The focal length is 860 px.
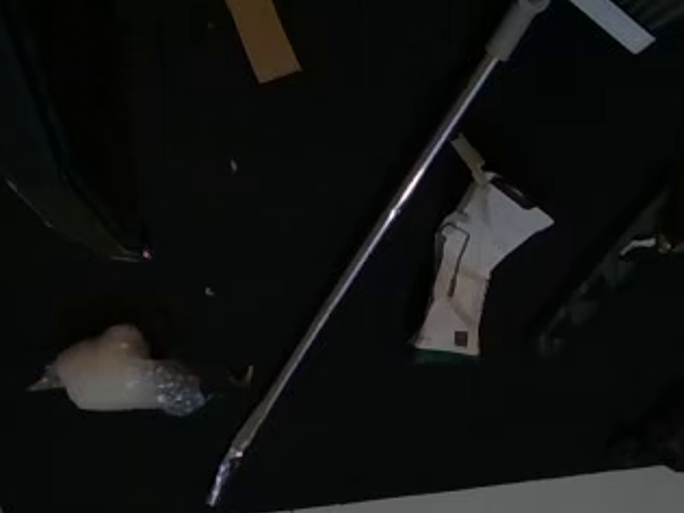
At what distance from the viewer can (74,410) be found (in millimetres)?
759

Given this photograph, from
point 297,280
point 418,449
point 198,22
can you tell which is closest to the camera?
point 198,22

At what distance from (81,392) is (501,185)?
366mm

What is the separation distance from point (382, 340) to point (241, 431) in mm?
160

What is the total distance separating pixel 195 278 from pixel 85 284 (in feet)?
0.299

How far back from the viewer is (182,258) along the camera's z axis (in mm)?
676

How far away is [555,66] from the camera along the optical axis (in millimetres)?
605

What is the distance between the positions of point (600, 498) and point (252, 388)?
0.360 metres

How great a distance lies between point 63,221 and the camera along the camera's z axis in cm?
9.1

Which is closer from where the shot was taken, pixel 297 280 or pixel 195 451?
pixel 297 280

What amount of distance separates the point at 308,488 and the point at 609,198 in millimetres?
383

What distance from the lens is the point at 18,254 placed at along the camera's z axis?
0.682m

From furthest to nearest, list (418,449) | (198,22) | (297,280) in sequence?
(418,449)
(297,280)
(198,22)

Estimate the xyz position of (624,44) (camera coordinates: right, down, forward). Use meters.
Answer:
(0.179, -0.134, 0.563)

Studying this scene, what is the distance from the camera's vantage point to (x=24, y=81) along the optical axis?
0.074 metres

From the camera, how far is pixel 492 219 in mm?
639

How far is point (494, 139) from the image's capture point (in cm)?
62.8

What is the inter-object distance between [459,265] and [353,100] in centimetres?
14.6

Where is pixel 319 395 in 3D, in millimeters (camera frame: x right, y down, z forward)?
(-20, 121, 742)

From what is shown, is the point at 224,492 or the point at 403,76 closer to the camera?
the point at 403,76

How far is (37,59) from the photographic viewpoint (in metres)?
0.073

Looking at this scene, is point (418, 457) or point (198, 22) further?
point (418, 457)

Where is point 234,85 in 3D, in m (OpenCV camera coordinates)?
(-0.075, -0.118, 0.611)
